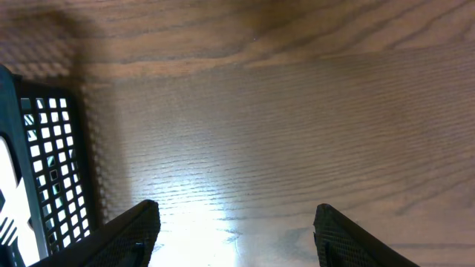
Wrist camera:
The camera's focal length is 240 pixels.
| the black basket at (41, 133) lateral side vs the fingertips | left |
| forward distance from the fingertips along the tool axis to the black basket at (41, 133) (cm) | 10.3 |
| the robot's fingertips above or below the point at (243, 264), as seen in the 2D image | above |
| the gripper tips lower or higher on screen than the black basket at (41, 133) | lower |
